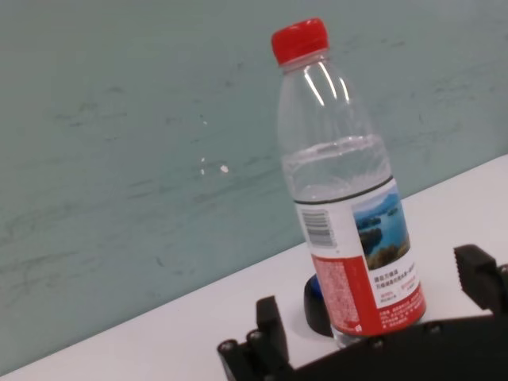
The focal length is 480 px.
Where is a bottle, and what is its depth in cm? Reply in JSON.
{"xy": [336, 163], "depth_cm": 27.5}
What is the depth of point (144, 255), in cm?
53.8
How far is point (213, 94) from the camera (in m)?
0.55
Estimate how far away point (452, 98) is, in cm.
68.8
